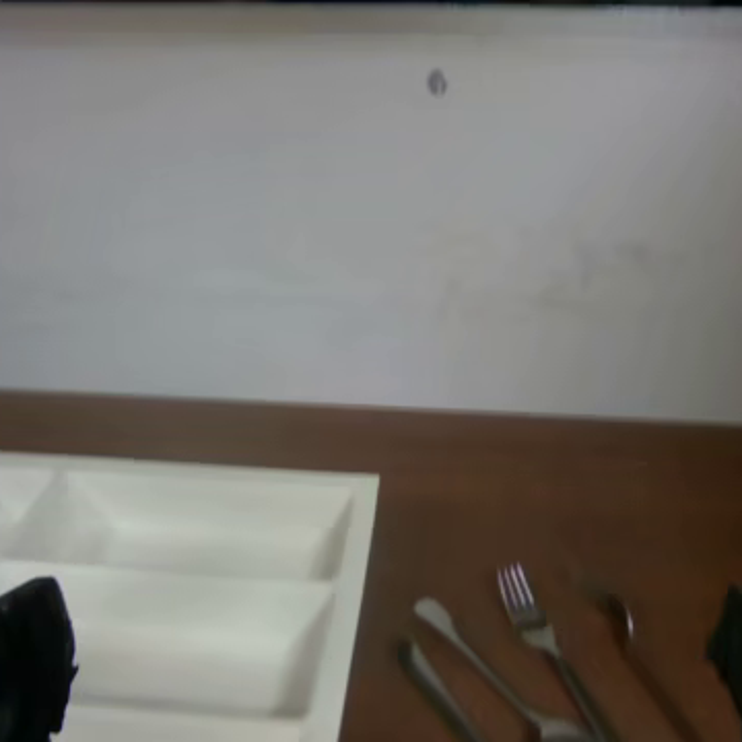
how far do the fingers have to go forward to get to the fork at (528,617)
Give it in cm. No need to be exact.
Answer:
30
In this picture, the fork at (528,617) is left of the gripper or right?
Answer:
right
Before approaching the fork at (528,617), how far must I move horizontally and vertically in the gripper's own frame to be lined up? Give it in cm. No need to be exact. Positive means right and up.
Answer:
[10, -29]
